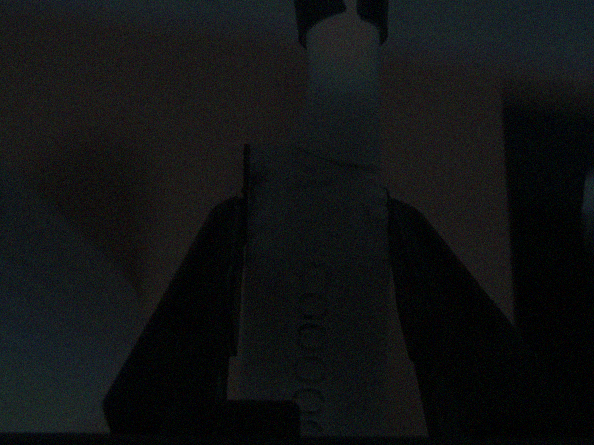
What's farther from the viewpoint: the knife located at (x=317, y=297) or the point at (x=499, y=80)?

The point at (x=499, y=80).

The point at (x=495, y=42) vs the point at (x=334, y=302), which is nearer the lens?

The point at (x=334, y=302).

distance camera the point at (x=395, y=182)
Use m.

0.514 m.

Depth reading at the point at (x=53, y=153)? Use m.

0.537 m.

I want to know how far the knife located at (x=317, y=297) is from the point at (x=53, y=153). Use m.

0.548 m.

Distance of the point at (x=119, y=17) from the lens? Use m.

0.652 m.

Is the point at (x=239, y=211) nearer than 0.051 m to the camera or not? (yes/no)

No.

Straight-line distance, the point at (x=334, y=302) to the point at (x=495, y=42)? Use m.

0.578 m.

